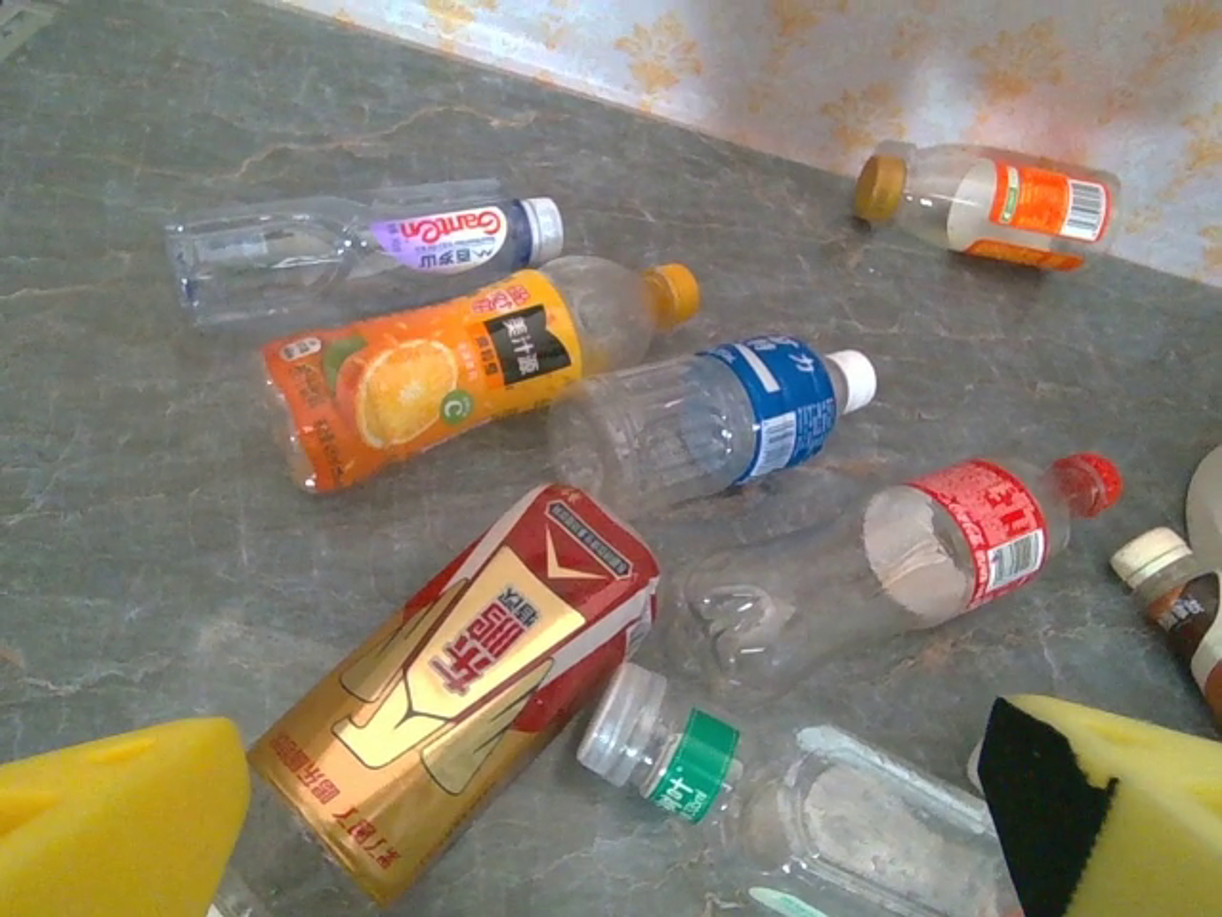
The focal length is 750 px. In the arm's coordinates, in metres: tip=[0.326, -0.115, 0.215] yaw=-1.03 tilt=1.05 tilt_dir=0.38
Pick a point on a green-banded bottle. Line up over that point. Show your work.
Green-banded bottle: pixel (673, 761)
Spot straight below the gripper: (469, 869)
Error right in the picture ≈ 0.061 m
Error up in the picture ≈ 0.030 m
Picture right, in the arm's axes = (cos(yaw), sin(yaw)) = (cos(-1.03), sin(-1.03)) = (0.515, -0.857)
Picture up, in the arm's axes = (-sin(yaw), cos(yaw)) = (0.857, 0.515)
Move = error right × picture right + error up × picture up = 0.061 × (0.515, -0.857) + 0.030 × (0.857, 0.515) = (0.057, -0.037) m
Goal = tip + move = (0.326, -0.115) + (0.057, -0.037) = (0.383, -0.152) m
Length of the move = √(0.057² + (-0.037)²) = 0.068 m
Lined up to begin with (within 0.02 m)? 0.068 ≥ 0.02, so no
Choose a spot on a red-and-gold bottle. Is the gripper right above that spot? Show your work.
Red-and-gold bottle: pixel (459, 707)
Spot straight below the gripper: (469, 869)
Error right in the picture ≈ -0.012 m
Error up in the picture ≈ 0.039 m
Picture right, in the arm's axes = (cos(yaw), sin(yaw)) = (cos(-1.03), sin(-1.03)) = (0.515, -0.857)
Picture up, in the arm's axes = (-sin(yaw), cos(yaw)) = (0.857, 0.515)
Move = error right × picture right + error up × picture up = -0.012 × (0.515, -0.857) + 0.039 × (0.857, 0.515) = (0.027, 0.030) m
Goal = tip + move = (0.326, -0.115) + (0.027, 0.030) = (0.353, -0.085) m
Length of the move = √(0.027² + 0.030²) = 0.040 m
Lined up (within 0.02 m)? 0.040 ≥ 0.02, so no
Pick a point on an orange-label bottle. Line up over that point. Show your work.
Orange-label bottle: pixel (440, 373)
Spot straight below the gripper: (469, 869)
Error right in the picture ≈ -0.031 m
Error up in the picture ≈ 0.169 m
Picture right, in the arm's axes = (cos(yaw), sin(yaw)) = (cos(-1.03), sin(-1.03)) = (0.515, -0.857)
Picture up, in the arm's axes = (-sin(yaw), cos(yaw)) = (0.857, 0.515)
Move = error right × picture right + error up × picture up = -0.031 × (0.515, -0.857) + 0.169 × (0.857, 0.515) = (0.129, 0.114) m
Goal = tip + move = (0.326, -0.115) + (0.129, 0.114) = (0.455, -0.001) m
Length of the move = √(0.129² + 0.114²) = 0.172 m
Lined up to begin with (within 0.02 m)? 0.172 ≥ 0.02, so no
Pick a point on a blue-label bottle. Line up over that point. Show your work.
Blue-label bottle: pixel (736, 421)
Spot straight below the gripper: (469, 869)
Error right in the picture ≈ 0.090 m
Error up in the picture ≈ 0.162 m
Picture right, in the arm's axes = (cos(yaw), sin(yaw)) = (cos(-1.03), sin(-1.03)) = (0.515, -0.857)
Picture up, in the arm's axes = (-sin(yaw), cos(yaw)) = (0.857, 0.515)
Move = error right × picture right + error up × picture up = 0.090 × (0.515, -0.857) + 0.162 × (0.857, 0.515) = (0.185, 0.006) m
Goal = tip + move = (0.326, -0.115) + (0.185, 0.006) = (0.511, -0.109) m
Length of the move = √(0.185² + 0.006²) = 0.185 m
Lined up to begin with (within 0.02 m)? 0.185 ≥ 0.02, so no
